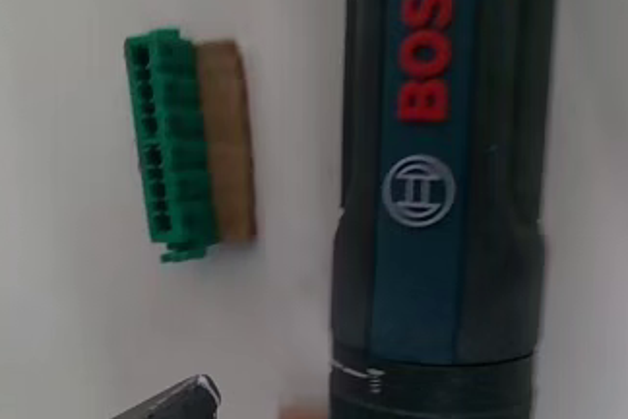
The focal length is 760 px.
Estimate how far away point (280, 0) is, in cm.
13.7
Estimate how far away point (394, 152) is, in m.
0.115
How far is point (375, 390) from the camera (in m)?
0.120
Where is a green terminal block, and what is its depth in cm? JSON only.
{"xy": [167, 113], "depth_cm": 13.9}
